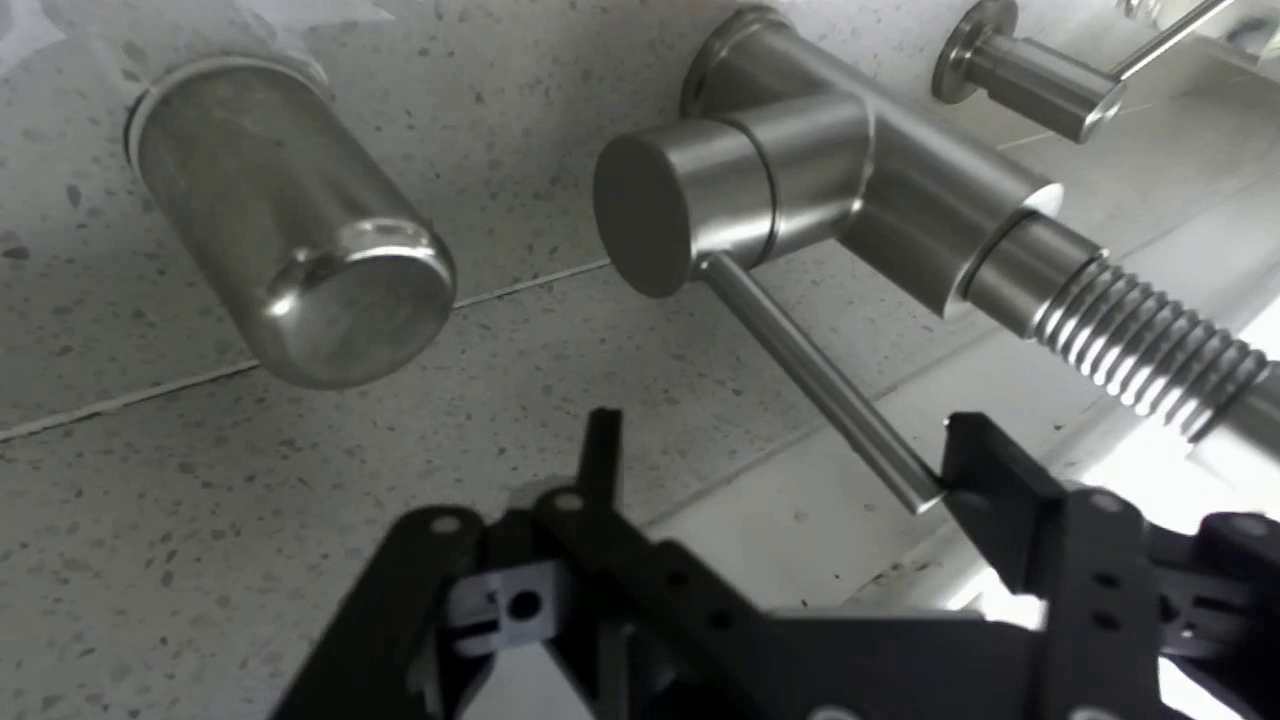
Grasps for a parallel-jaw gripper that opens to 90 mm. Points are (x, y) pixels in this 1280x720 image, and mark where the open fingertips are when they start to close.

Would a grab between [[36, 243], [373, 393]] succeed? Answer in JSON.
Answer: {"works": false, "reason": "slips"}

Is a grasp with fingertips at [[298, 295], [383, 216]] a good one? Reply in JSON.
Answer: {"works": false, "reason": "too_narrow"}

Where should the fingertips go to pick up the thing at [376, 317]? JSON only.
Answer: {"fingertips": [[157, 309], [434, 152]]}

